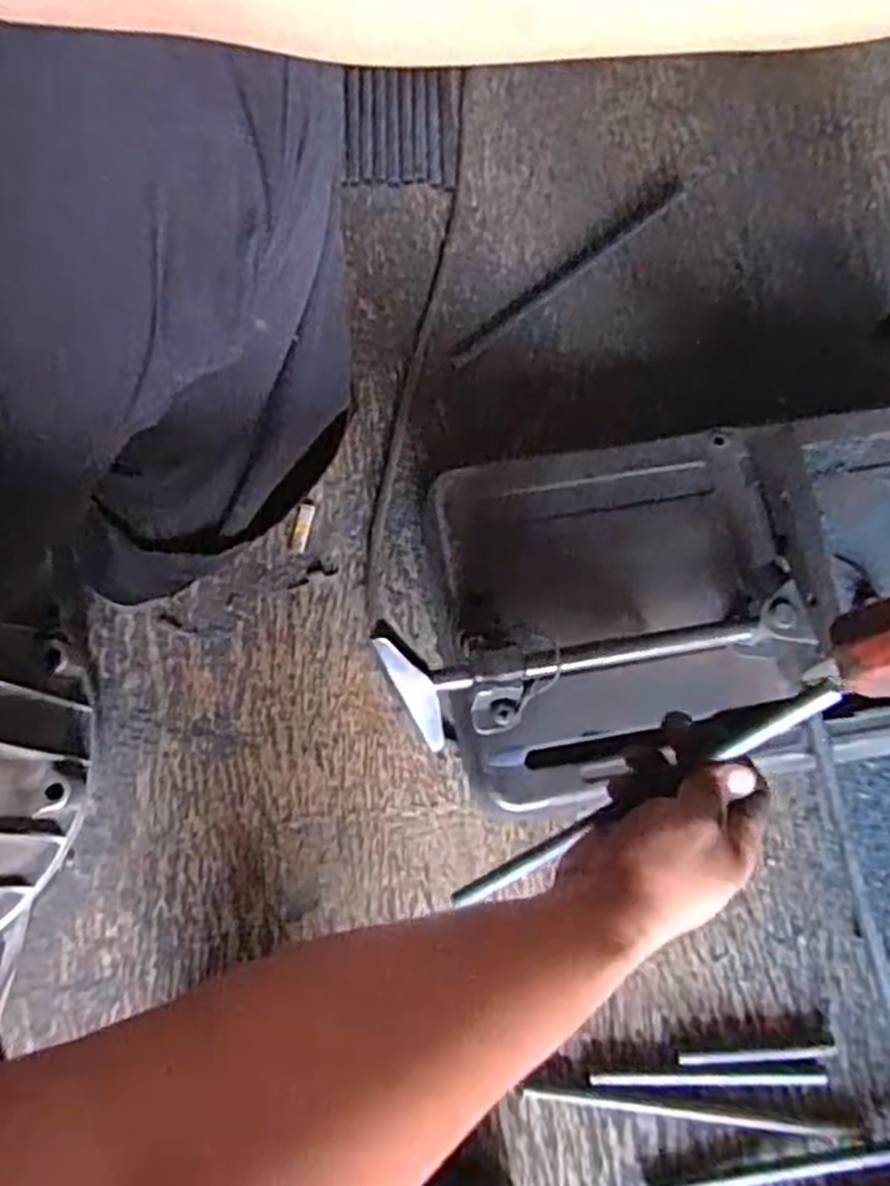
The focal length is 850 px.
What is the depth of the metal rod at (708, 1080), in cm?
58.8
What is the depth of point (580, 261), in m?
0.750
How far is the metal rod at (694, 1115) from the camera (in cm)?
58.4
